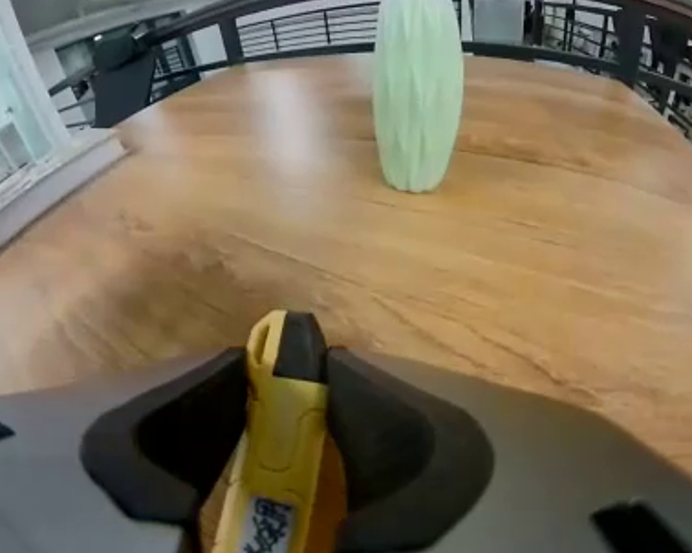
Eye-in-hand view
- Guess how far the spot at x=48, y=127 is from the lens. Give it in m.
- Estimated at 1.209 metres.
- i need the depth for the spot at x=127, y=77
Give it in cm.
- Maybe 74.4 centimetres.
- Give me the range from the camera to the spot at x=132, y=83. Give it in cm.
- 74.7 centimetres, roughly.
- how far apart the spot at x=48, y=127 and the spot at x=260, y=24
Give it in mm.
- It comes to 6612 millimetres.
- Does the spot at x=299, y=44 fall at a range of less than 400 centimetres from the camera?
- no
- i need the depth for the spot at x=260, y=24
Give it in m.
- I'd say 5.052 metres.
